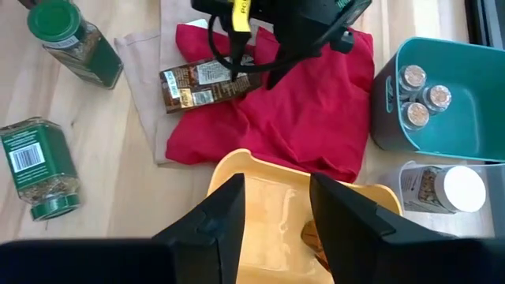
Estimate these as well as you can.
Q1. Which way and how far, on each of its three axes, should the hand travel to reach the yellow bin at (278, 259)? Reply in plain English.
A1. Should be 2.1 cm right, 19.6 cm down and 15.4 cm forward.

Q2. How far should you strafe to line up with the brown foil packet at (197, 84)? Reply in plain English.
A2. For the brown foil packet at (197, 84): 8.0 cm left.

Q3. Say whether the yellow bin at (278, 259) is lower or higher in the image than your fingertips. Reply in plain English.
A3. In the image, the yellow bin at (278, 259) appears lower than the fingertips.

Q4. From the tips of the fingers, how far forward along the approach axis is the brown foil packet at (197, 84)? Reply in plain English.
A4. 23.3 cm forward.

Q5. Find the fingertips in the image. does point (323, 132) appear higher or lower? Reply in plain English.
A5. Point (323, 132) is higher in the image.

